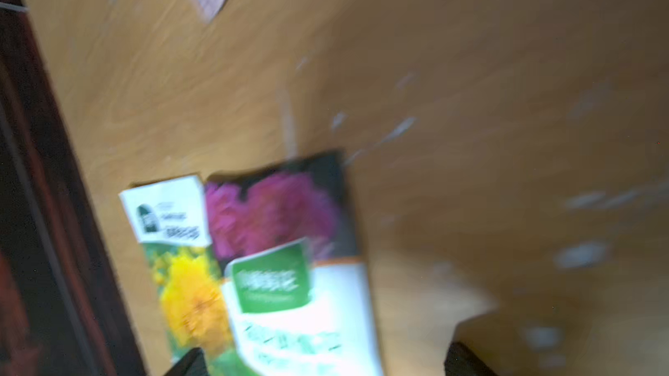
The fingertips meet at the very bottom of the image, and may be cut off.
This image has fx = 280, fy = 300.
(1) Is the seed packet at x=164, y=207 sitting left or right of the fingertips?
1. left
2. right
Solution: 1
(2) Compute the distance along the gripper's forward axis from the finger tips to the seed packet at x=164, y=207.
1. 4.7 inches
2. 11.1 inches
3. 7.2 inches
4. 3.1 inches
Solution: 1
